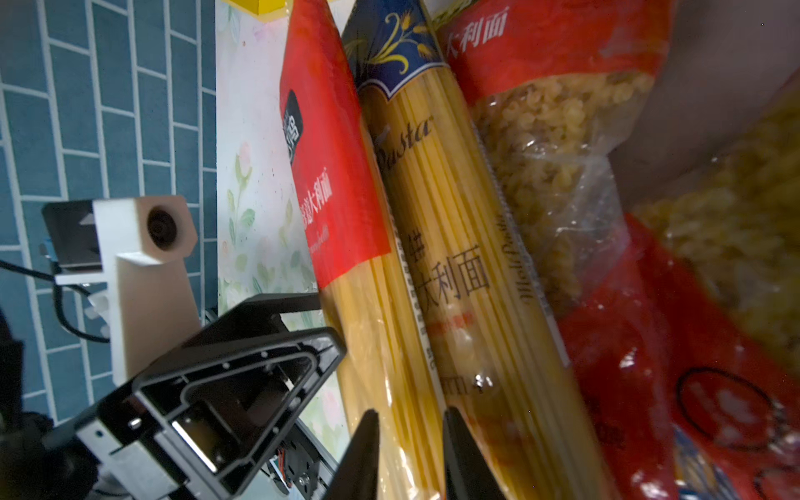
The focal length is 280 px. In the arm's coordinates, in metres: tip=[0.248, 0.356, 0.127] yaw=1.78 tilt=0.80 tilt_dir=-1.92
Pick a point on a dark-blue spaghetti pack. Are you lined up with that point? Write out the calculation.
Dark-blue spaghetti pack: at (454, 217)
Spot straight below the gripper: (403, 422)
Offset right in the image ≈ 0.007 m
Offset up in the image ≈ 0.065 m
Image right, in the arm's axes = (cos(yaw), sin(yaw)) = (cos(1.78), sin(1.78)) = (-0.208, 0.978)
Image up, in the arm's axes = (-sin(yaw), cos(yaw)) = (-0.978, -0.208)
Move = offset right × image right + offset up × image up = 0.007 × (-0.208, 0.978) + 0.065 × (-0.978, -0.208) = (-0.065, -0.007) m
New position = tip + move = (0.248, 0.356) + (-0.065, -0.007) = (0.183, 0.349) m
Length of the move = √((-0.065)² + (-0.007)²) = 0.065 m
Lined up (within 0.02 m)? 0.065 ≥ 0.02, so no
